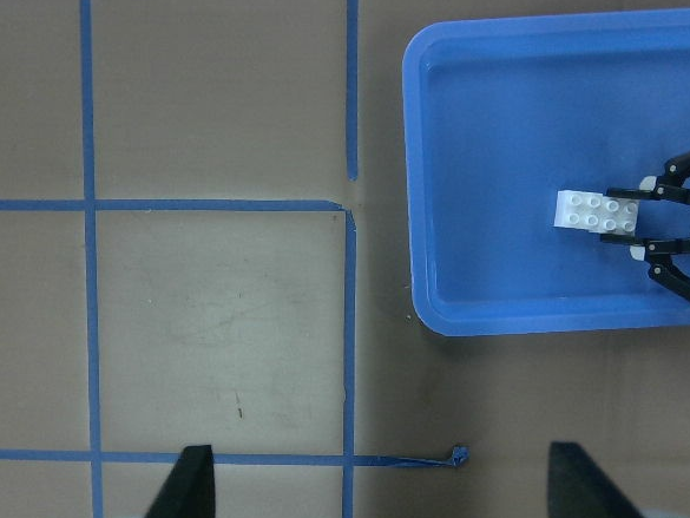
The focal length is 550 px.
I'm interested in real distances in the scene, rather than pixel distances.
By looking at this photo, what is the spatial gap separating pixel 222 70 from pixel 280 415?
1.067 feet

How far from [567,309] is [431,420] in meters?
0.161

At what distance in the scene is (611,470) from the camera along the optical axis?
514 mm

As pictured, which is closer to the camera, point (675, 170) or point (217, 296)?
point (675, 170)

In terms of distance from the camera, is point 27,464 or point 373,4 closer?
point 373,4

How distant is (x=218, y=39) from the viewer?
1.610 ft

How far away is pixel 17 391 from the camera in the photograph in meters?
0.525

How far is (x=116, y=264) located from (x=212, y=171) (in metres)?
0.127

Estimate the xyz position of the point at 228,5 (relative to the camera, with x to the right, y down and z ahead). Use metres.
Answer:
(-0.105, -0.229, 0.488)

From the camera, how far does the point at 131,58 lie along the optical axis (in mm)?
495

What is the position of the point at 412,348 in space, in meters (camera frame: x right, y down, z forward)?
(0.063, 0.084, 0.510)

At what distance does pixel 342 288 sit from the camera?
19.94 inches

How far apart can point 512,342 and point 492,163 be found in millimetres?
166

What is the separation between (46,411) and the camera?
0.526 metres

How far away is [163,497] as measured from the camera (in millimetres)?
118

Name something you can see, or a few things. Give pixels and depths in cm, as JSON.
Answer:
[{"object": "blocks", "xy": [598, 210], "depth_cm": 47.4}]

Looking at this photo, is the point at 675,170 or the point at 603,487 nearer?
the point at 603,487

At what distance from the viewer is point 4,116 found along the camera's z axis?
50.2 cm
